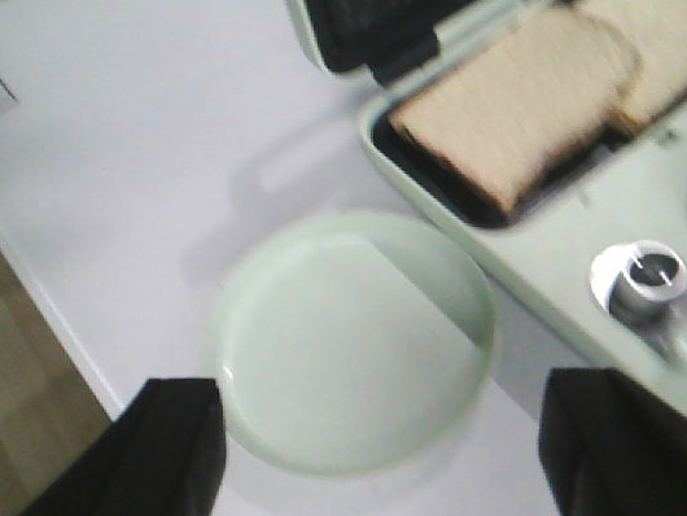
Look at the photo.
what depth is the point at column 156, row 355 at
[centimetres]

around 42.4 cm

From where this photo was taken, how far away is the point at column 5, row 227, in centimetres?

around 50.0 cm

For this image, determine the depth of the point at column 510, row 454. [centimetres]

around 35.9 cm

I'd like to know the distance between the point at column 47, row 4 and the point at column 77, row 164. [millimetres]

around 224 mm

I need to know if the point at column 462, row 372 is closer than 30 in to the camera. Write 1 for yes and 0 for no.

1

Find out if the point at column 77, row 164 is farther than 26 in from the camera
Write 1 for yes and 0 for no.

0

